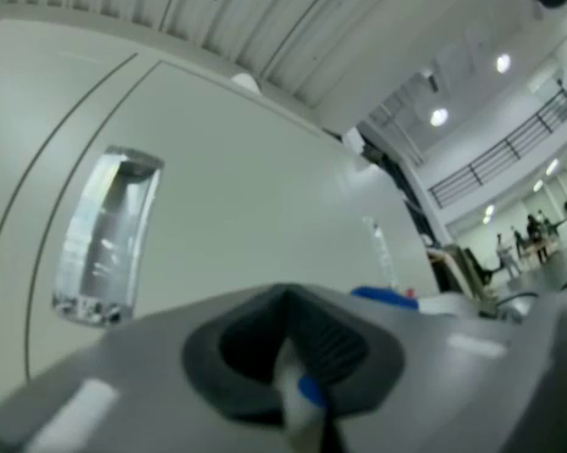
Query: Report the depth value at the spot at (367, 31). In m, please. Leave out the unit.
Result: 0.721
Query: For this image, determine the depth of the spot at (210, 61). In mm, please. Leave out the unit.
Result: 787
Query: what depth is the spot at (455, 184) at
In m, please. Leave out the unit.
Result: 3.922
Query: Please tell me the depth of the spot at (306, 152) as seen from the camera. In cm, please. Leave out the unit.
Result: 23.7
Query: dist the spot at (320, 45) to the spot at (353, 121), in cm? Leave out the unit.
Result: 58.8
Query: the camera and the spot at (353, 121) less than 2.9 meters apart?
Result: Yes
